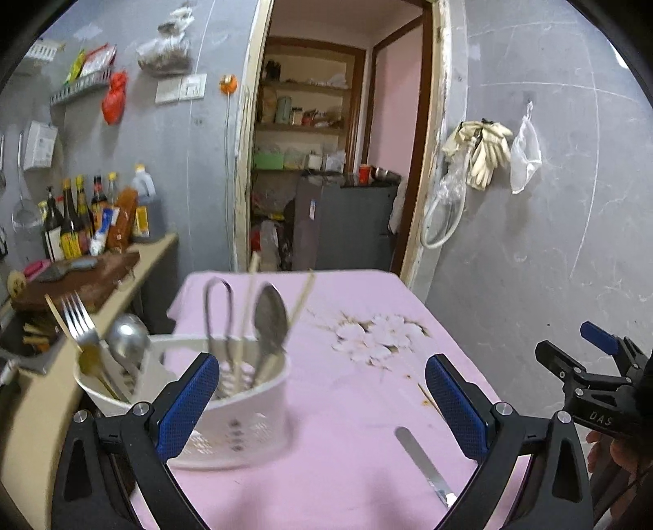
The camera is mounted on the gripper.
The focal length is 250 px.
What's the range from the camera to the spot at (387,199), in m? 1.292 metres
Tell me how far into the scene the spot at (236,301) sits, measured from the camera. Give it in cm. 44.6 centimetres
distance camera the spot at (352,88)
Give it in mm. 1612 millimetres
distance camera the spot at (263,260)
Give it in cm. 180.4 centimetres
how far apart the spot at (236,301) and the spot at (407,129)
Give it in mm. 1377 millimetres
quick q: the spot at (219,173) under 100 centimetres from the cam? Yes
